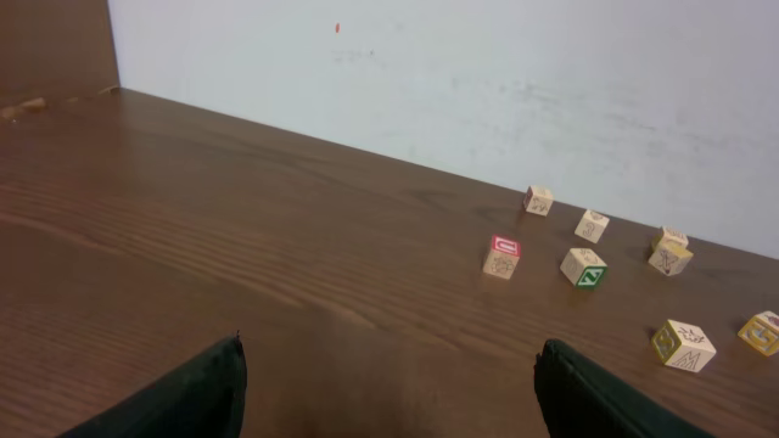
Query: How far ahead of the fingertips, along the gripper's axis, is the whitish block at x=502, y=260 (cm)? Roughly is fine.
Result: Around 28 centimeters to go.
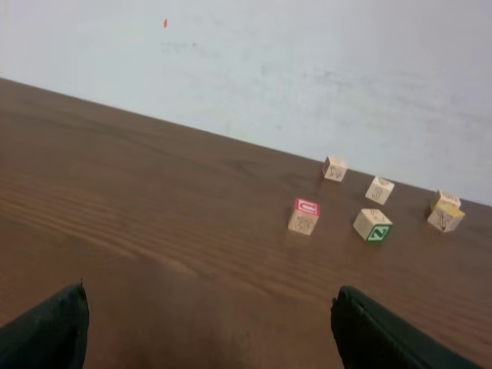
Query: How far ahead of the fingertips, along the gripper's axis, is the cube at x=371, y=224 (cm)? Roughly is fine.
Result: Around 28 centimeters to go.
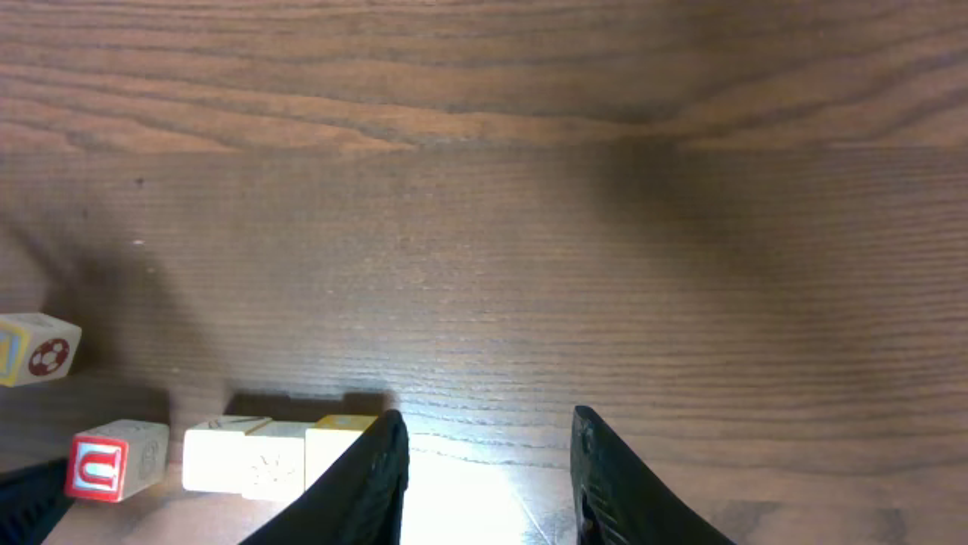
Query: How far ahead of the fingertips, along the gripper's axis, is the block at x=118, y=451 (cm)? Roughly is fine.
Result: Around 11 centimeters to go.
